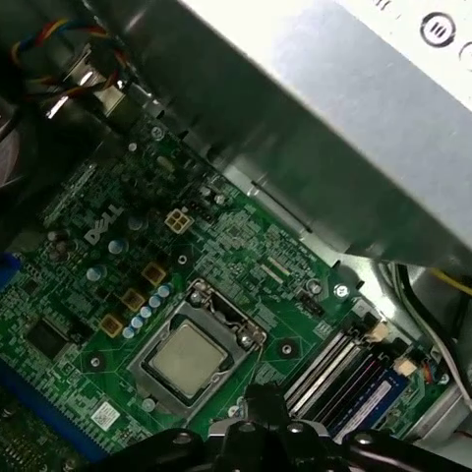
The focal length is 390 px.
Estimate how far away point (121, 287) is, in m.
0.217
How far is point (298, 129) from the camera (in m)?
0.086
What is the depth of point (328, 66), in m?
0.072
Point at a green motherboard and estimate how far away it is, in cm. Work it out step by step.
Location: (164, 294)
Edge pixels: (72, 422), (254, 202)
Apparent span = sqrt((254 - 72)^2 + (422 - 202)^2) = 286 px
True span ≈ 16.1 cm
Distance = focal length * true span / apparent span = 390 * 16.1 / 286 = 22.0 cm
